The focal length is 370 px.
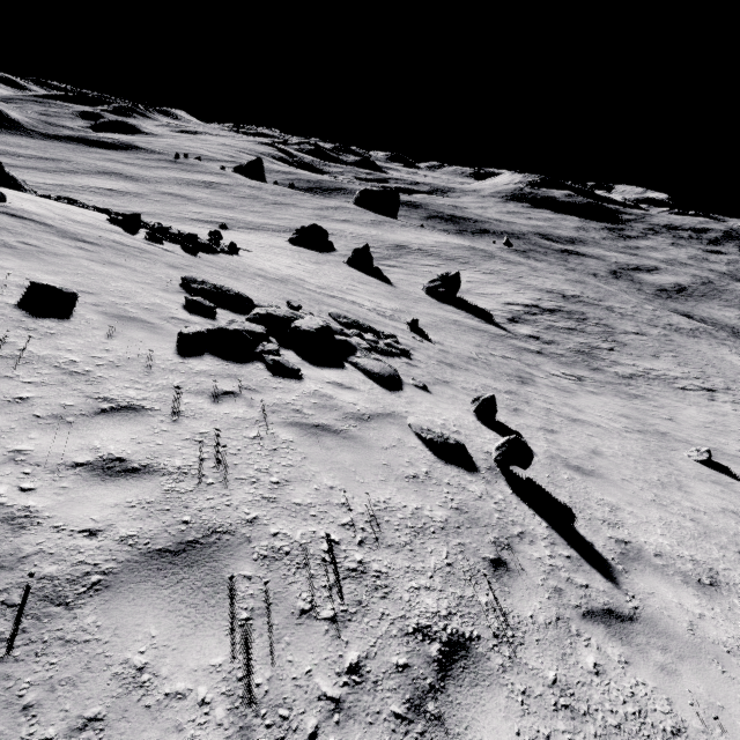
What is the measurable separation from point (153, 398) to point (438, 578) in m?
3.92

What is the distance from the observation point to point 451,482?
536cm

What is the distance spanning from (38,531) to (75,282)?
6.47 metres

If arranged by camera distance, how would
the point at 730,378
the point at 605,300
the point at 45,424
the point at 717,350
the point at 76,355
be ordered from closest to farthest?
the point at 45,424 → the point at 76,355 → the point at 730,378 → the point at 717,350 → the point at 605,300

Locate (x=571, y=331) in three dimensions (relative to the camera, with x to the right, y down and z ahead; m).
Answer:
(15.15, -2.91, 27.78)

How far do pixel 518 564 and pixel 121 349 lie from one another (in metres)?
6.10

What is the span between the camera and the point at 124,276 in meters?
8.66

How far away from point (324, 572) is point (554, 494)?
4.77 meters

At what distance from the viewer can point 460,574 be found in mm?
3795

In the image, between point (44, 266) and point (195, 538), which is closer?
point (195, 538)

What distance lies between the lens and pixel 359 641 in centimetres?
277

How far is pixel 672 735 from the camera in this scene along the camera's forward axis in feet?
9.93

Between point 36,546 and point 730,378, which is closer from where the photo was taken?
point 36,546

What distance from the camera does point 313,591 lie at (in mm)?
2986

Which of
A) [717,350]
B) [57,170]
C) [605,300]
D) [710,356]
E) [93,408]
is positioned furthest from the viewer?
[57,170]

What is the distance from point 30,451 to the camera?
3.25 metres

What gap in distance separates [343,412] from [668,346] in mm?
33754

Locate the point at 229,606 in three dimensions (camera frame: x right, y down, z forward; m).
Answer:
(-1.00, 1.68, 2.63)

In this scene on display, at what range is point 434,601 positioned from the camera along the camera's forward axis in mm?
3355

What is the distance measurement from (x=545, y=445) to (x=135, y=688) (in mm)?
8355

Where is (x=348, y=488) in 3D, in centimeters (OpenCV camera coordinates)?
(-25, 139, 433)

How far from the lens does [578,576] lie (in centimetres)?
454
